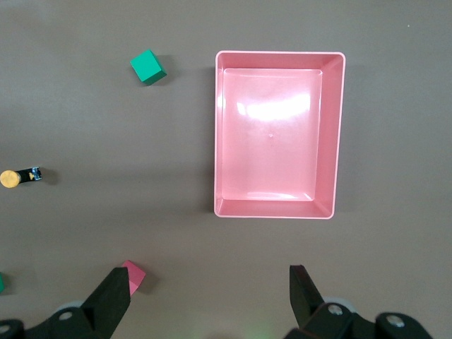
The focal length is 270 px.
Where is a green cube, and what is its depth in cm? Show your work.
Position in the image: (150, 70)
Edge pixels: (137, 75), (158, 61)
Span in the image = √((158 - 137)² + (75 - 61)²) = 25 px
Physical span ≈ 5.3 cm
Depth = focal length · physical span / span in the image = 270 · 5.3 / 25 = 57.2 cm
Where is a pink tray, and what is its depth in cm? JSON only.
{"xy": [278, 109], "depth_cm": 61.4}
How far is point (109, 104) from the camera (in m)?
0.623
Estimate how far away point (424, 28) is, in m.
0.578
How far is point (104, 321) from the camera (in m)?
0.119
